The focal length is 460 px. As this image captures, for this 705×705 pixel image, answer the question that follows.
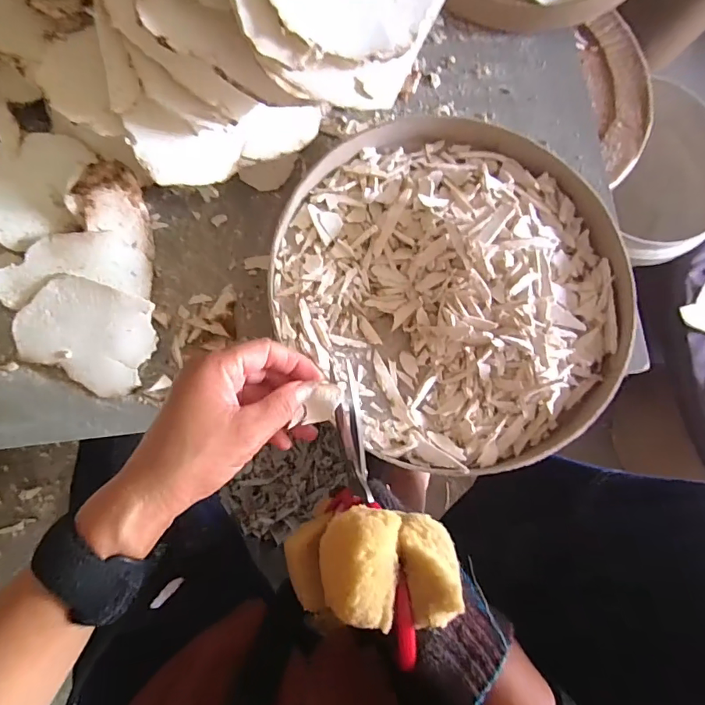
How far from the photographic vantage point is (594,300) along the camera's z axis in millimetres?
409

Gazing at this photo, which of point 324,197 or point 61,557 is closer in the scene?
point 61,557

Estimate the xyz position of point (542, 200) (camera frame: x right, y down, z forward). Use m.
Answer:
(0.172, -0.137, 0.416)

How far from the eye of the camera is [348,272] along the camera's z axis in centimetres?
40.0

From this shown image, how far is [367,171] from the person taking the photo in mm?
413

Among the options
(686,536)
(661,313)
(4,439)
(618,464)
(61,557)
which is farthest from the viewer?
(618,464)

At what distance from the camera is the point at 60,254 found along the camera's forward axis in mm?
376

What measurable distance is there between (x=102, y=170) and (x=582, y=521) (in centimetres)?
49.9

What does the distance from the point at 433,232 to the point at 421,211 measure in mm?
25

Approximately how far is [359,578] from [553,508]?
259 mm

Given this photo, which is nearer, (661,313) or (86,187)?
(86,187)

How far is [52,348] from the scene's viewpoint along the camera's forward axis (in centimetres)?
36.7

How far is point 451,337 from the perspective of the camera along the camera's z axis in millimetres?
376

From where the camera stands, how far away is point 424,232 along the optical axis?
396 millimetres

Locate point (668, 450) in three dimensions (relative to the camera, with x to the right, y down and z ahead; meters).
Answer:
(0.518, 0.160, 0.757)

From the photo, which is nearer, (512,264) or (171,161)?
(171,161)

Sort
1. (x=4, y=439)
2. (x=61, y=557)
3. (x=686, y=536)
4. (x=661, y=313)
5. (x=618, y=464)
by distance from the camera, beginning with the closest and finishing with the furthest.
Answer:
(x=61, y=557) → (x=686, y=536) → (x=4, y=439) → (x=661, y=313) → (x=618, y=464)

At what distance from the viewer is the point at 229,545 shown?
48.2 cm

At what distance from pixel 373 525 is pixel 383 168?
0.31 m

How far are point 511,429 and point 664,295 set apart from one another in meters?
0.52

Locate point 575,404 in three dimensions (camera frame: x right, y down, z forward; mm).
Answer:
(193, 45, 398)

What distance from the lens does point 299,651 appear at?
355mm

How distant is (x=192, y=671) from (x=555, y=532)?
1.055 ft
